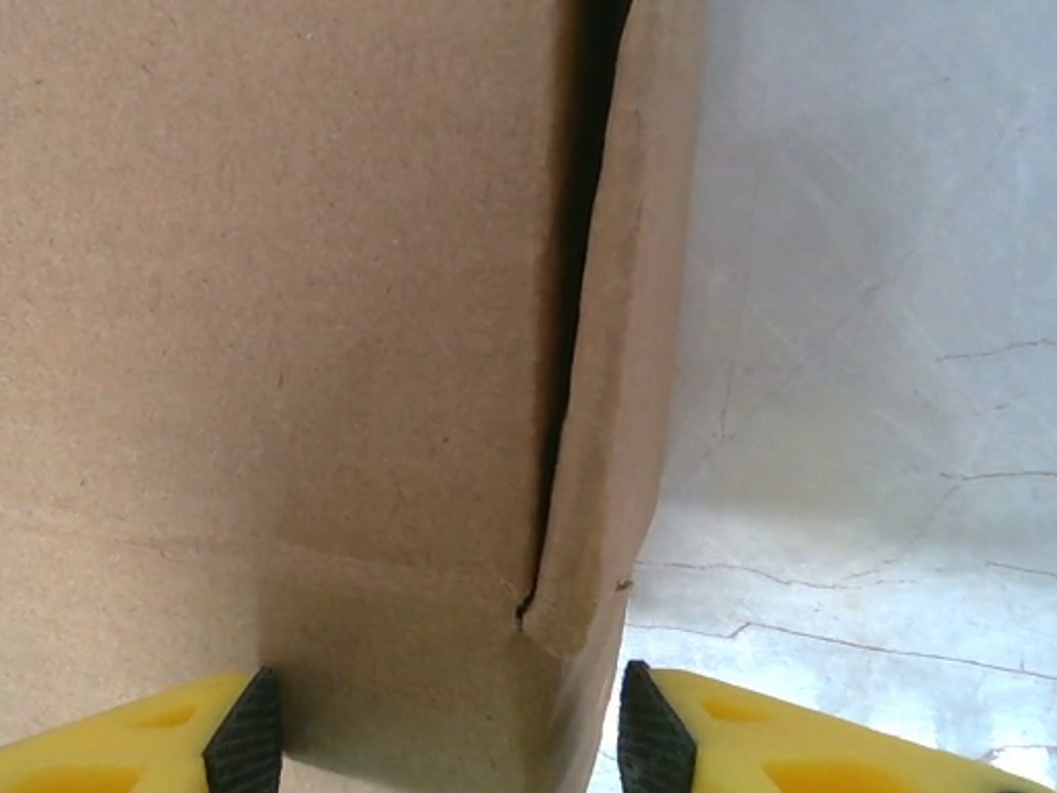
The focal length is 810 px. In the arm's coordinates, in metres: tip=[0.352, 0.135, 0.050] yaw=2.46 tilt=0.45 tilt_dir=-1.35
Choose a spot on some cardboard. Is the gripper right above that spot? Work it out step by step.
Cardboard: at (228, 333)
Where the gripper would land: (449, 713)
Error right in the image: about -0.020 m
Error up in the image: about 0.044 m
Image right, in the arm's axes = (cos(yaw), sin(yaw)) = (cos(2.46), sin(2.46)) = (-0.777, 0.630)
Image up, in the arm's axes = (-sin(yaw), cos(yaw)) = (-0.630, -0.777)
Move = error right * image right + error up * image up = -0.020 * (-0.777, 0.630) + 0.044 * (-0.630, -0.777) = (-0.012, -0.047) m
Target = tip + move = (0.352, 0.135) + (-0.012, -0.047) = (0.340, 0.088) m
Distance to move = sqrt((-0.012)^2 + (-0.047)^2) = 0.049 m
Lined up (within 0.02 m)? 0.049 >= 0.02, so no
